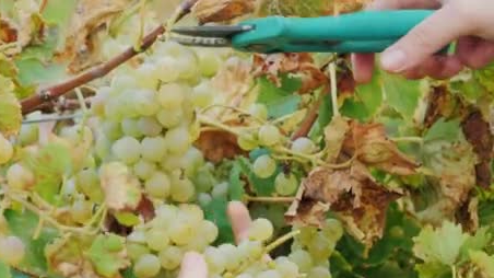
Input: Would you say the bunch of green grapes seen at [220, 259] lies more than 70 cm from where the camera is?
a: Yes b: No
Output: a: Yes
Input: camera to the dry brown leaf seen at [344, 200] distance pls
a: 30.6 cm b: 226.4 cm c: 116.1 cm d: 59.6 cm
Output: c: 116.1 cm
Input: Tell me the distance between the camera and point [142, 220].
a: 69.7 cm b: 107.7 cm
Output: b: 107.7 cm
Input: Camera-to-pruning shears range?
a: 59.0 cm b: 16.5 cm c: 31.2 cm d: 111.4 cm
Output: d: 111.4 cm
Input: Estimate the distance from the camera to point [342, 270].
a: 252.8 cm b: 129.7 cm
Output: b: 129.7 cm
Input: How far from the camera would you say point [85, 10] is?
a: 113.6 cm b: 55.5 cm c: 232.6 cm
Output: a: 113.6 cm
